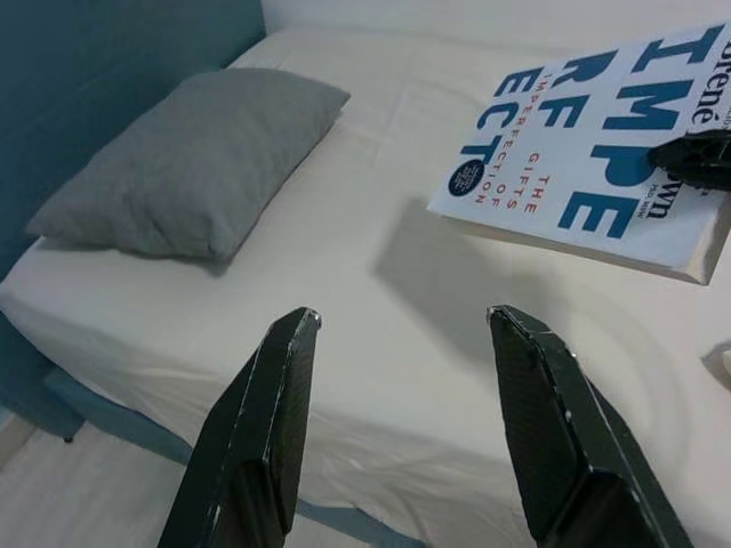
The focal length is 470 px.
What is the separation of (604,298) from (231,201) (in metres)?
0.40

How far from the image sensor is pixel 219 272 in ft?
1.80

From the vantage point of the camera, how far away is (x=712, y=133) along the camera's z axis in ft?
0.80

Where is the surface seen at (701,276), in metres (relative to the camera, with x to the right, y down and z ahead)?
(0.175, 0.001, 0.247)

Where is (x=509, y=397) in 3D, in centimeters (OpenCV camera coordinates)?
(2.8, 2.6, 9.6)

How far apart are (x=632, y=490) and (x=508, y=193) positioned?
30.4cm

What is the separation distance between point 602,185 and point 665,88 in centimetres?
6.8

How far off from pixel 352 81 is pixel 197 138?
1.276ft

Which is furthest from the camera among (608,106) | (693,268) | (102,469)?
(102,469)

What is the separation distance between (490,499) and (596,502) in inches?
15.03

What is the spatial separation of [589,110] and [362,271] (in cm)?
28.5

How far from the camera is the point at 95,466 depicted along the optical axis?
811 millimetres

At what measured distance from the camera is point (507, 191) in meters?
0.35

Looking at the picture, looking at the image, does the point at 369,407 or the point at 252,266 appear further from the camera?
the point at 252,266

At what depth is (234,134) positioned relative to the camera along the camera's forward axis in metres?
0.56

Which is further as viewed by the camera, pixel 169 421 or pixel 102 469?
pixel 102 469

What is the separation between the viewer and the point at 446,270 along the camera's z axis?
0.52m

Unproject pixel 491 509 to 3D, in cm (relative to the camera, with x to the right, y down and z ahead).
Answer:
(10.6, 21.0, 41.5)

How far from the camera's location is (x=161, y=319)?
0.51 meters

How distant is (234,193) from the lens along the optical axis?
1.685 ft

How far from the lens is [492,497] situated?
40.3cm

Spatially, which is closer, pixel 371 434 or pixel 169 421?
pixel 371 434

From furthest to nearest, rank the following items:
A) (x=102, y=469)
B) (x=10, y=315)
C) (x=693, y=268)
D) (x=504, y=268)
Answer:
(x=102, y=469)
(x=10, y=315)
(x=504, y=268)
(x=693, y=268)
